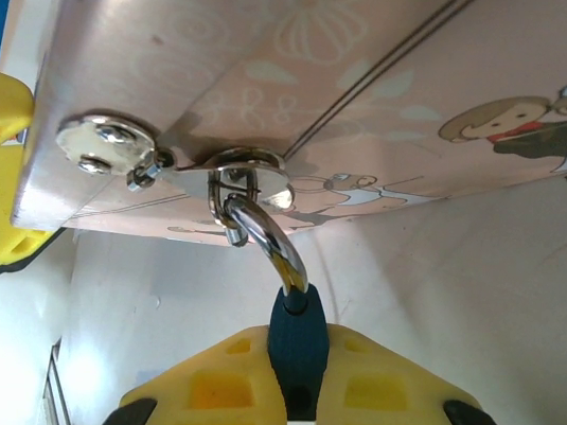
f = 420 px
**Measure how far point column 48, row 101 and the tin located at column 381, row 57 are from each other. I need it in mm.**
Approximately 52 millimetres.

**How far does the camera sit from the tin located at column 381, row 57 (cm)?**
Approximately 4.7 centimetres.

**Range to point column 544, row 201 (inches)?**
Approximately 3.2 inches.

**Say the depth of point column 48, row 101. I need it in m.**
Approximately 0.066 metres.

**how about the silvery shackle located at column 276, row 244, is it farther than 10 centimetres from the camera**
Nope.

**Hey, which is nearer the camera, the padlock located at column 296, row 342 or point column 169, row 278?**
The padlock located at column 296, row 342.

